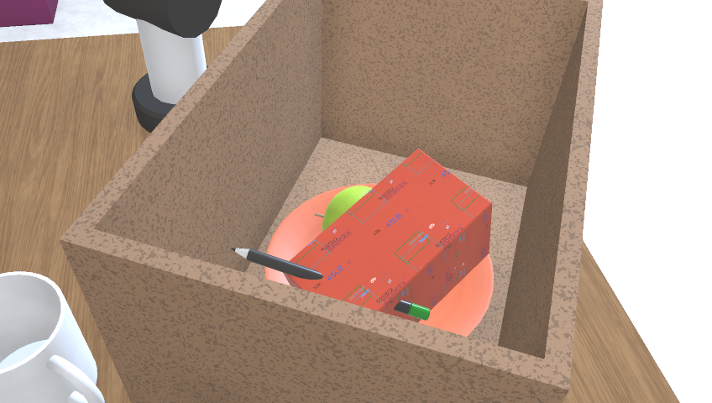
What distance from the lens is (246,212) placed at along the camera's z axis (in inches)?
21.79

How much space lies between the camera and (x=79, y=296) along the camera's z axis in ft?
1.86

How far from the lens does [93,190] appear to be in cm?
66.0

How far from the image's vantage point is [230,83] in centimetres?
45.5

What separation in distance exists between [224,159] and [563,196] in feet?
0.81

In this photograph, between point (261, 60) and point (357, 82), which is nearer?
point (261, 60)

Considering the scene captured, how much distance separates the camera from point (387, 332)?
11.74 inches

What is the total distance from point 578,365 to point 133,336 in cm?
36.4

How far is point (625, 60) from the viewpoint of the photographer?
2.03 meters

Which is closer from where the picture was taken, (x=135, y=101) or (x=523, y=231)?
(x=523, y=231)

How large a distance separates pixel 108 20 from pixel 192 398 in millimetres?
1923

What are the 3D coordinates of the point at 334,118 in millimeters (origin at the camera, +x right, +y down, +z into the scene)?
(-24, -91, 705)

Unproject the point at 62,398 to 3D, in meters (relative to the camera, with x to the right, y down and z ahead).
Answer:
(-0.215, 0.144, 0.467)

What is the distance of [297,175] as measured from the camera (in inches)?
26.66

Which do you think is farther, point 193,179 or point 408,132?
point 408,132

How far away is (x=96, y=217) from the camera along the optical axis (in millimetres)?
340

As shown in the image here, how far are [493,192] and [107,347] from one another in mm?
422

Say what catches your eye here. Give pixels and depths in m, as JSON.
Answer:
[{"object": "box", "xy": [401, 241], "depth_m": 0.410}]
